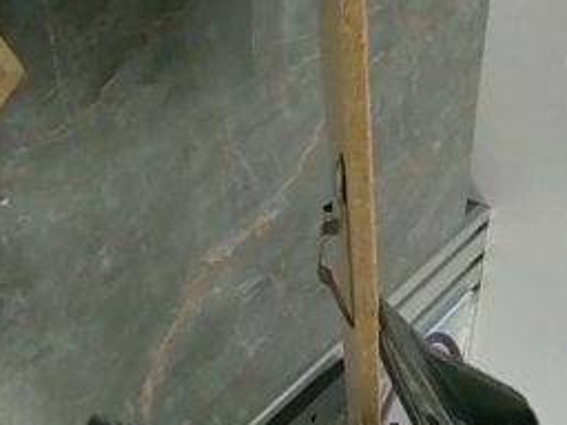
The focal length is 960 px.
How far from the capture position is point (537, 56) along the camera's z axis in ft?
2.192

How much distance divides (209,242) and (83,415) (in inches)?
3.80

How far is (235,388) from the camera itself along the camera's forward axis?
508 millimetres

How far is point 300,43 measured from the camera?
462 millimetres

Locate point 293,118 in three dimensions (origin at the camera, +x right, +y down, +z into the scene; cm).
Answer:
(0.6, -4.5, 47.6)

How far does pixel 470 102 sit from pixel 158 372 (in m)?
0.316

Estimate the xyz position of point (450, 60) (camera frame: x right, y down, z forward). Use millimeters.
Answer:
(106, -94, 606)

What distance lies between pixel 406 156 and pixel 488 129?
0.143m

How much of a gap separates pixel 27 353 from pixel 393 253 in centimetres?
30.7

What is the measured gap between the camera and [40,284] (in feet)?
1.201

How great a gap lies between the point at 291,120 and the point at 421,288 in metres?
0.251

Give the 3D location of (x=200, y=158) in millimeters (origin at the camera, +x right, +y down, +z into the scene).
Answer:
(-35, -22, 425)

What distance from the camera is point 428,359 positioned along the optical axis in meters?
0.246

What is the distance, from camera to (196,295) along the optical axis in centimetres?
45.1

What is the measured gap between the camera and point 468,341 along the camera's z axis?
810 mm

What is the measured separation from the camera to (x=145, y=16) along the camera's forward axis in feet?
1.216

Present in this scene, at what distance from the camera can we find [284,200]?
492 millimetres

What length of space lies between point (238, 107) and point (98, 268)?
0.099 meters
